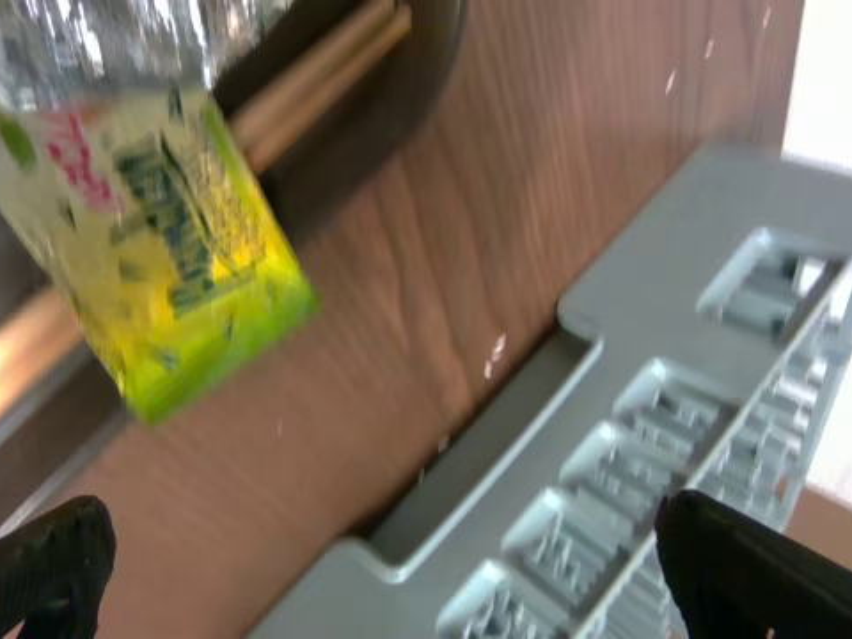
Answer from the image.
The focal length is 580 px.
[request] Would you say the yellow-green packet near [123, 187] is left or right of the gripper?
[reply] Left for the yellow-green packet near [123, 187].
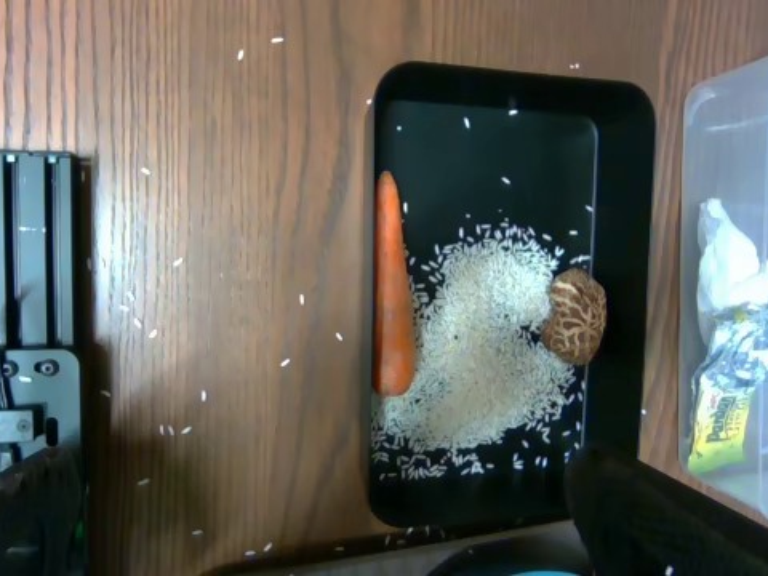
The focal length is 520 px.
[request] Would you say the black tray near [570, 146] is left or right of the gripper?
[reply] Right for the black tray near [570, 146].
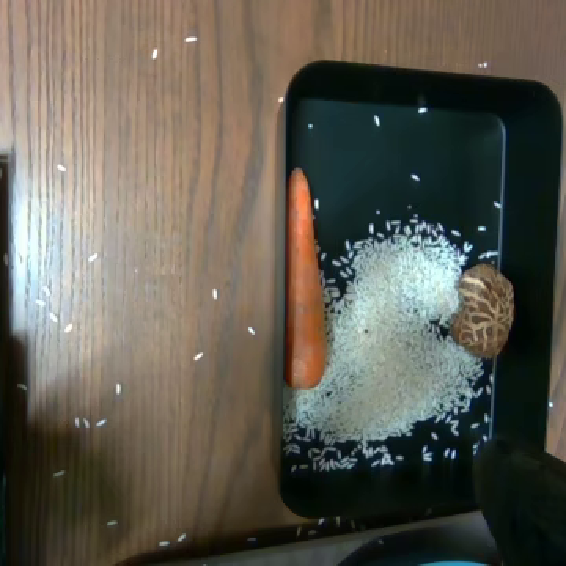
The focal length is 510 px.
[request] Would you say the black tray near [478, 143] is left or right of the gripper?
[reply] Right for the black tray near [478, 143].
